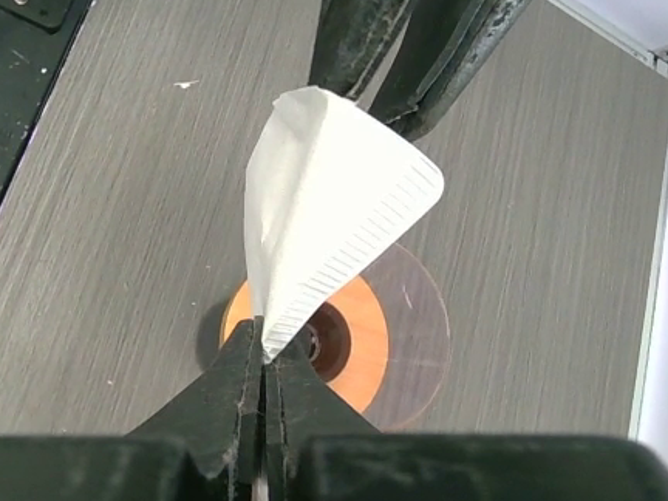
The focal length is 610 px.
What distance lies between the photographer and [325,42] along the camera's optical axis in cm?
12.4

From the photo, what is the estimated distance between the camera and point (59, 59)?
49.5cm

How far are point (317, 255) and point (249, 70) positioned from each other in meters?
0.496

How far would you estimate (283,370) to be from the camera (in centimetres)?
11.0

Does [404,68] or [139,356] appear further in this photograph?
[139,356]

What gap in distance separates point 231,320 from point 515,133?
1.528 ft

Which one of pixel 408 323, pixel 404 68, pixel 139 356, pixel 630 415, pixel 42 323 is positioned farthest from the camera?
pixel 630 415

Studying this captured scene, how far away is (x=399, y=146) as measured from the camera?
0.109 meters

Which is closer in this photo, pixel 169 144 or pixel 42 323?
pixel 42 323

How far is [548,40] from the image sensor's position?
767 mm

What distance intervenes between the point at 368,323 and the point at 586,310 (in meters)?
0.401

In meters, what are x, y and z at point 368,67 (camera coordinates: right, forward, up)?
(0.007, 0.120, 0.036)

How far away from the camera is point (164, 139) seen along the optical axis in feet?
1.723

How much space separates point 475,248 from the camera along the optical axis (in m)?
0.663

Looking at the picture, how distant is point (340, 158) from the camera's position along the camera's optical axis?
11.2 centimetres

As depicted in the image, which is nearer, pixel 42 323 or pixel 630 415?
pixel 42 323

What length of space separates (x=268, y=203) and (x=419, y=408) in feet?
1.589

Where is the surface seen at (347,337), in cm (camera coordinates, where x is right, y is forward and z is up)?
(0.8, 41.6, -6.0)

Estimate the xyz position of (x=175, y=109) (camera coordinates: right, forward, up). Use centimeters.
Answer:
(-14.2, 53.5, 12.7)

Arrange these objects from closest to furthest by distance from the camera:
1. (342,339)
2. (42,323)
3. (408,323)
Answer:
(342,339) → (42,323) → (408,323)

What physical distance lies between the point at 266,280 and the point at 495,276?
1.894 ft

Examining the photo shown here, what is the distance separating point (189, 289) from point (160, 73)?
19.6 centimetres

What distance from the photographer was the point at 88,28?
0.511 metres
